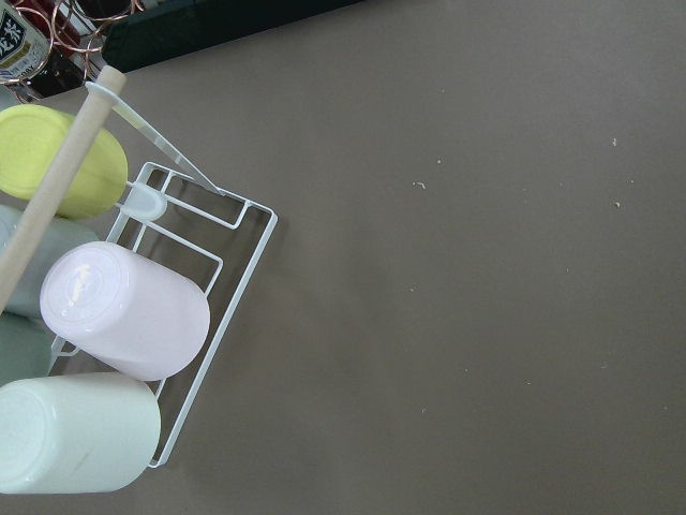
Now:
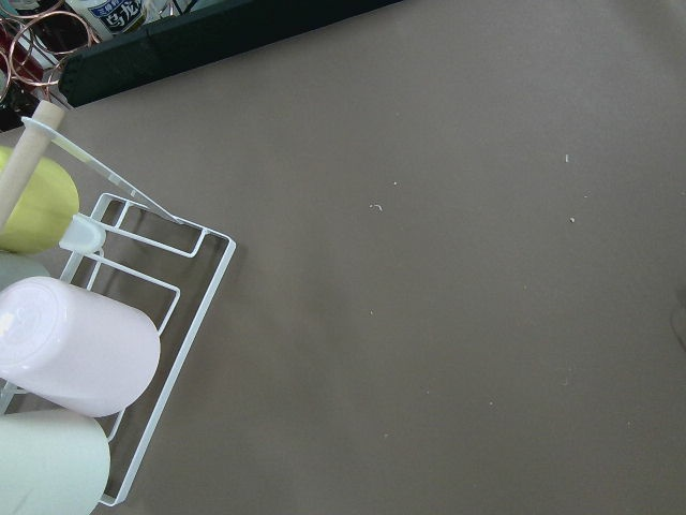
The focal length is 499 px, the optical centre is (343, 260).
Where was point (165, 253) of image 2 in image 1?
[209, 223]
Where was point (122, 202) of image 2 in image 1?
[165, 172]
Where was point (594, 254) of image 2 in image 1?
[638, 240]
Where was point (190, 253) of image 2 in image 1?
[233, 225]
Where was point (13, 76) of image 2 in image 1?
[55, 41]
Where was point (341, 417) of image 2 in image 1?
[379, 391]
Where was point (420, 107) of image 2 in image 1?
[467, 85]
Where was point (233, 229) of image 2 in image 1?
[275, 202]
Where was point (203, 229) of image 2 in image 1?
[245, 201]
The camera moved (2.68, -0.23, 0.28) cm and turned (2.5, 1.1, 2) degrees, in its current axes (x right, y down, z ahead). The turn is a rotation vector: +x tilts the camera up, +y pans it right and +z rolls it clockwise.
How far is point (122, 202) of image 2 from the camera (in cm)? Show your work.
In image 1: (165, 172)
Lens distortion: small
Corrected for the turn = (165, 172) rotated by (-2.5, -1.1, -2) degrees = (153, 200)
Shift in x = 153 - 122 = 31 px
Pixels from centre = 153 - 343 = -190 px
Depth = (focal length * move right - pixels from centre * move ahead) / shift = (499 * 2.68 - (-190) * 0.28) / 31 = (1337.32 - (-53.2)) / 31 = 1390.52 / 31 = 44.9 cm
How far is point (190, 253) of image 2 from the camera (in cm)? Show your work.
In image 1: (233, 225)
Lens distortion: small
Corrected for the turn = (233, 225) rotated by (-2.5, -1.1, -2) degrees = (222, 251)
Shift in x = 222 - 190 = 32 px
Pixels from centre = 222 - 343 = -121 px
Depth = (focal length * move right - pixels from centre * move ahead) / shift = (499 * 2.68 - (-121) * 0.28) / 32 = (1337.32 - (-33.88)) / 32 = 1371.2 / 32 = 42.9 cm
